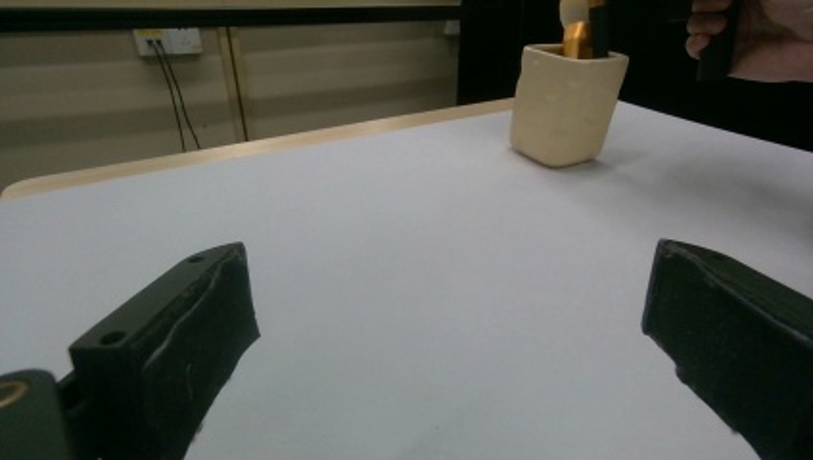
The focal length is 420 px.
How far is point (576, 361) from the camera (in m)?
0.222
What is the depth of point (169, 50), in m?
1.213
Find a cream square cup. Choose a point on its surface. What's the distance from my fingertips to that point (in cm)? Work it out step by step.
Where the fingertips would meet: at (442, 258), depth: about 11.4 cm
Cream square cup: at (568, 89), depth: about 38.3 cm
Ahead = object depth - fingertip depth = 38.3 - 11.4 = 26.9 cm
Right of the fingertips: about 14.0 cm
Down from the fingertips: about -13.9 cm
Distance = sqrt(ahead^2 + right^2 + down^2) = sqrt(26.9^2 + 14.0^2 + (-13.9)^2) = 33.4 cm
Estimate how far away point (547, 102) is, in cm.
40.1
